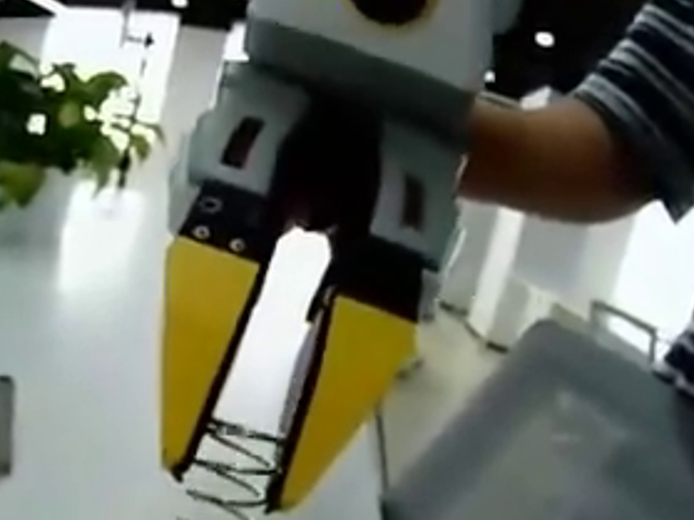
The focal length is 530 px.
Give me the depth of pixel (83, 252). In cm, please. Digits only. 75.8
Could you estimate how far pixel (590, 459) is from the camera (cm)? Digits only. 26.2
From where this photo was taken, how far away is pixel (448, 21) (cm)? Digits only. 14.8
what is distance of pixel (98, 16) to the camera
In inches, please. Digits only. 183.3
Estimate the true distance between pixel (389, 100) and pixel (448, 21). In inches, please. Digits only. 1.4
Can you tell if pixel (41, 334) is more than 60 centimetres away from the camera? no
